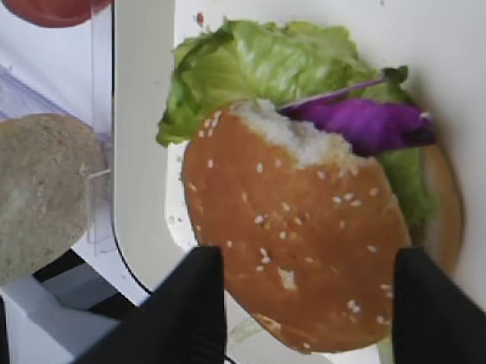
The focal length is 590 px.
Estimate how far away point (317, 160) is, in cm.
14.8
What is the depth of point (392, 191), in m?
0.171
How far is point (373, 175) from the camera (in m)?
0.152
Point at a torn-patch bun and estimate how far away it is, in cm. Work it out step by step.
Location: (302, 216)
Opposite edges: (230, 105), (374, 343)
Size in pixels = sqrt((374 - 230)^2 + (343 - 105)^2) = 278 px
Real size: about 7.4 cm
Distance from the camera = focal length * real size / size in pixels = 590 * 7.4 / 278 = 15.7 cm
